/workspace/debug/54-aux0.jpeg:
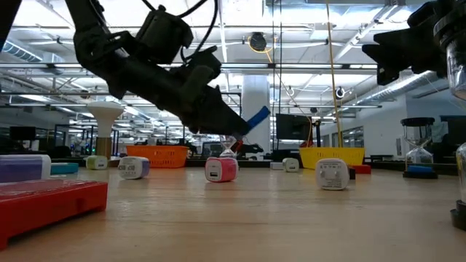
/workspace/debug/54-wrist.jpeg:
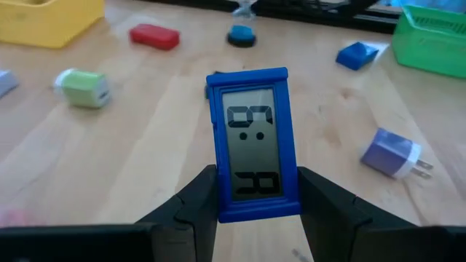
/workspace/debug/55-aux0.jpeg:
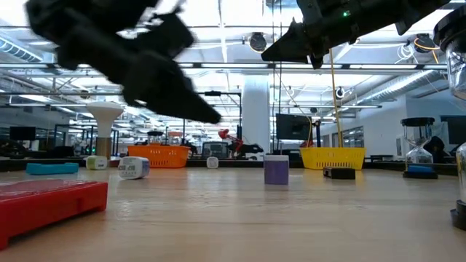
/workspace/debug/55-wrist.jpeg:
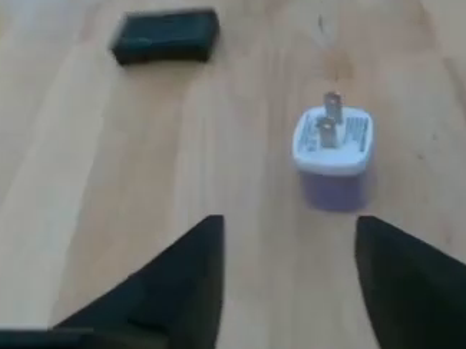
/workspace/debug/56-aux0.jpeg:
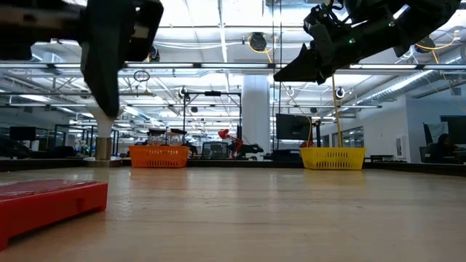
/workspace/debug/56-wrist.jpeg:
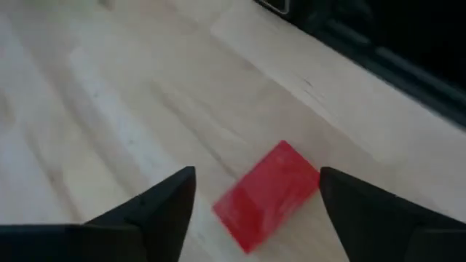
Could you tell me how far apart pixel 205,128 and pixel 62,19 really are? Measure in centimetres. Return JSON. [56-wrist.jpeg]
{"estimate_cm": 21.5}

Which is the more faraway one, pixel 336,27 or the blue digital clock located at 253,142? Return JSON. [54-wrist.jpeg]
{"estimate": "pixel 336,27"}

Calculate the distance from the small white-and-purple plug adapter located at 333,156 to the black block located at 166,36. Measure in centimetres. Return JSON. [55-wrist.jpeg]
{"estimate_cm": 15.0}

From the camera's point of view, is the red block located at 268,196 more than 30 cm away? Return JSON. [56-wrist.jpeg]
{"estimate": false}

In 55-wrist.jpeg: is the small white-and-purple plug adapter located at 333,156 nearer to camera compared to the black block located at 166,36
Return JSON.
{"estimate": true}

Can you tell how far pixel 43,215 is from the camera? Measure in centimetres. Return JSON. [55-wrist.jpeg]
{"estimate_cm": 23.4}

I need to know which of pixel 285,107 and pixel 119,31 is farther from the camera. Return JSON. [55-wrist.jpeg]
{"estimate": "pixel 119,31"}

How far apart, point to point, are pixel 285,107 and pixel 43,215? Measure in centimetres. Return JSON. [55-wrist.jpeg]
{"estimate_cm": 13.2}

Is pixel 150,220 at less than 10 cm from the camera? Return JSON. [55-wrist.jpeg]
{"estimate": false}

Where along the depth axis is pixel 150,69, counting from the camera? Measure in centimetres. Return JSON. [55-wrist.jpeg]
{"estimate_cm": 28.4}

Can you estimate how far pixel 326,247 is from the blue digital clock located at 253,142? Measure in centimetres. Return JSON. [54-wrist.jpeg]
{"estimate_cm": 4.6}

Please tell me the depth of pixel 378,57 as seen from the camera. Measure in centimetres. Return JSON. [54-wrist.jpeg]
{"estimate_cm": 36.1}

